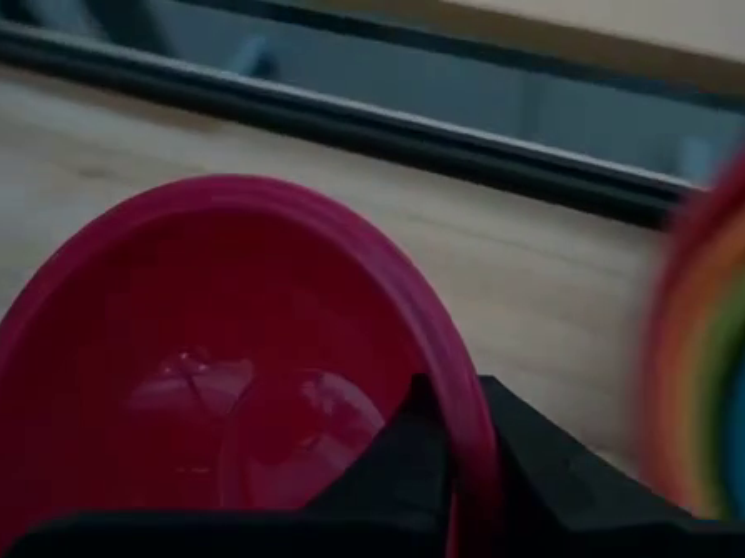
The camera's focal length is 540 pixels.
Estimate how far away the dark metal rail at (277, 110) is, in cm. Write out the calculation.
Physical span ≈ 3.1 cm
Endpoints: (272, 130), (284, 85)
Span in the image = sqrt((284 - 272)^2 + (130 - 85)^2) = 47 px
Depth = focal length * physical span / span in the image = 540 * 3.1 / 47 = 35.6 cm
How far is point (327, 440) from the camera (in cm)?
13.2
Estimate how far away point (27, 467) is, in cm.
12.1
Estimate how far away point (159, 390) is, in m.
0.136
